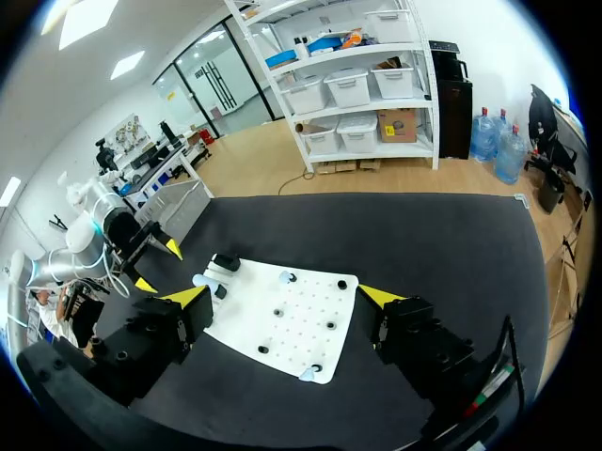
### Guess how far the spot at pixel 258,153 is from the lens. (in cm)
263.7 cm.

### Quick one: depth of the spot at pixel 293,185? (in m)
1.822 m.

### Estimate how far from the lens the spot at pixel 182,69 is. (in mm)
2916 mm.

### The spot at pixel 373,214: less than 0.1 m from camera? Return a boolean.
False

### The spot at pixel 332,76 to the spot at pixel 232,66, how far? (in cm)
279.0 cm.

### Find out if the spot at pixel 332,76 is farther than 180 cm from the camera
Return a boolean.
False

